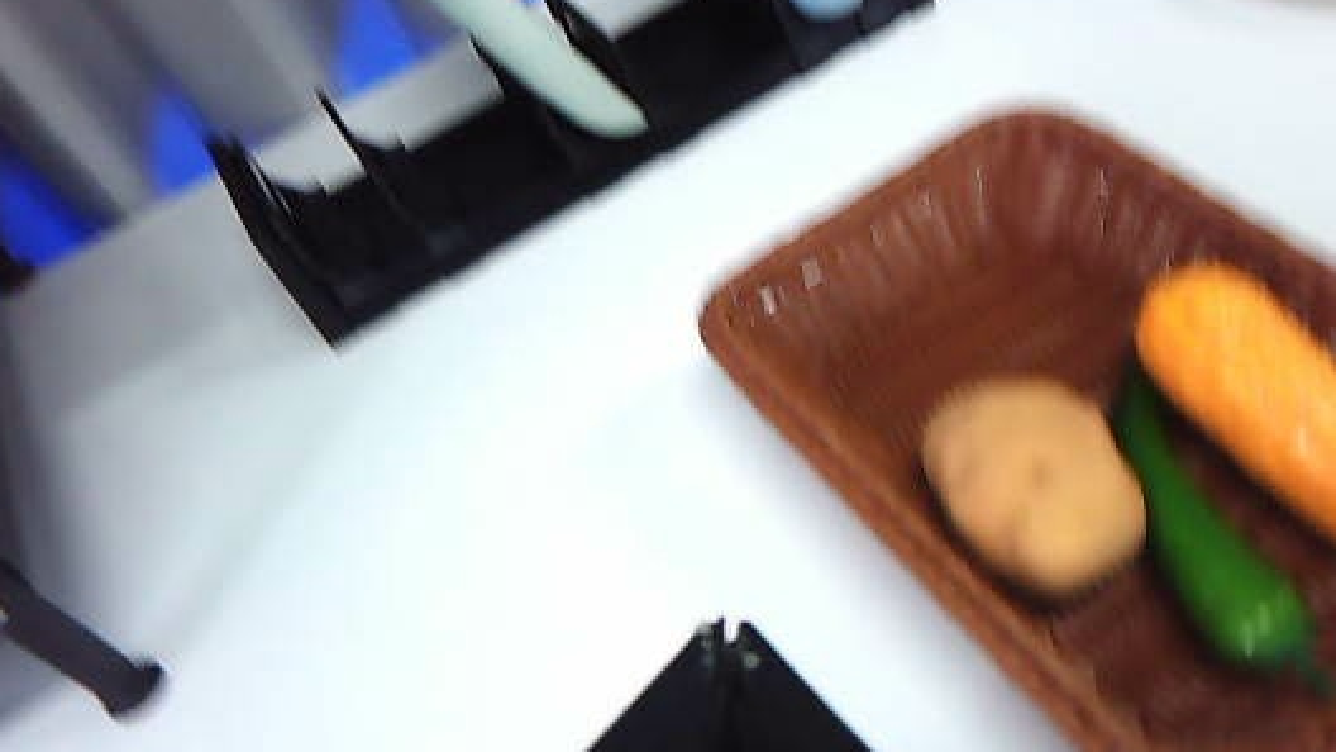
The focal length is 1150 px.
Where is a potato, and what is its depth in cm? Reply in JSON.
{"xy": [1026, 467], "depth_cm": 39.0}
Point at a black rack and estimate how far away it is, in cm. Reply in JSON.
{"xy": [350, 249], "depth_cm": 65.6}
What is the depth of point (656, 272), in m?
0.607
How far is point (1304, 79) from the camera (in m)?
0.578
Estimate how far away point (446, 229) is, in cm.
64.1
